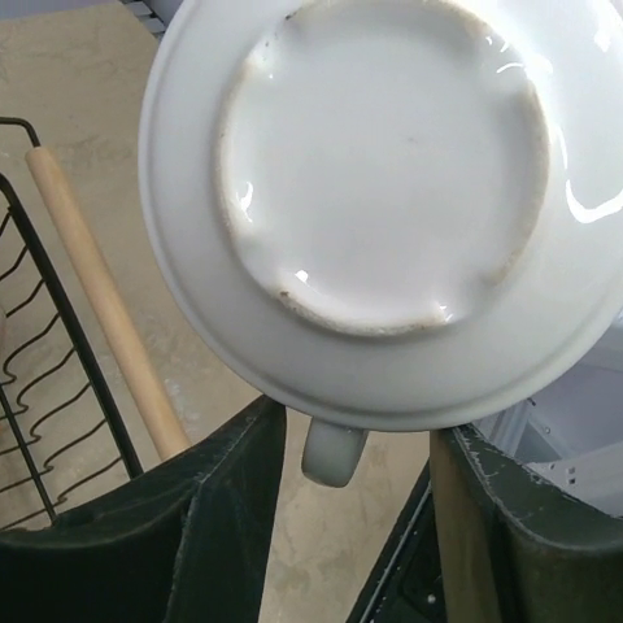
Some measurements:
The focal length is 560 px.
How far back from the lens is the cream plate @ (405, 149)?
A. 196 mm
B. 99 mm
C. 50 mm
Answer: B
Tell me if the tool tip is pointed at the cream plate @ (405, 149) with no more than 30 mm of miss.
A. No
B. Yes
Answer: A
